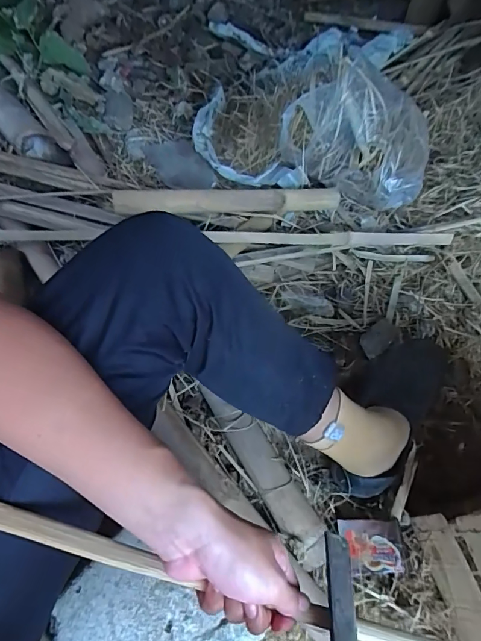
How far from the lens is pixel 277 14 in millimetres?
1401

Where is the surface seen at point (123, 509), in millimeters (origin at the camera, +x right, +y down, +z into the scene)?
(-84, 136, 281)

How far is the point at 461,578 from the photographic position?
0.480m

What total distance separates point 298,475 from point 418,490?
189 millimetres

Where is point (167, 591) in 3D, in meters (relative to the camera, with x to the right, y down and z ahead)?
(-0.079, 0.293, 0.422)

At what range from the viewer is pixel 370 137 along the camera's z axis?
71.7 cm

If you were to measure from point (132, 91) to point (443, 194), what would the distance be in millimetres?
823

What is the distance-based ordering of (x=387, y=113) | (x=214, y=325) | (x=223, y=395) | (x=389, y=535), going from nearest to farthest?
(x=214, y=325) → (x=223, y=395) → (x=389, y=535) → (x=387, y=113)

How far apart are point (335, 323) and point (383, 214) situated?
0.273m

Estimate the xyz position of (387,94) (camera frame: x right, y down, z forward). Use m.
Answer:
(0.285, -0.437, 0.754)

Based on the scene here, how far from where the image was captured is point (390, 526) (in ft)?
1.819

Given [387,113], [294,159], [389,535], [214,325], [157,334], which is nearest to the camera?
[157,334]

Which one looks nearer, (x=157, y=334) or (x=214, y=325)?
(x=157, y=334)

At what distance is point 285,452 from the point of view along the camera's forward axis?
0.613 meters

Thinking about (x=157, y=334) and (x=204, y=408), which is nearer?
(x=157, y=334)

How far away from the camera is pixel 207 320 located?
39.1 cm

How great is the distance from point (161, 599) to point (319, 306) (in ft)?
1.662

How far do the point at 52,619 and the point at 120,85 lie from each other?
111.4 centimetres

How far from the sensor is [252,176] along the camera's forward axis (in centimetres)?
87.3

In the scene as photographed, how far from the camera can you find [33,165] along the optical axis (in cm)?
73.9

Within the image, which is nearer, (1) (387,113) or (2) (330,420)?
(2) (330,420)

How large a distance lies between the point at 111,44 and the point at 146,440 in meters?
1.224

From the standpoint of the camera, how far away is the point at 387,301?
2.514ft
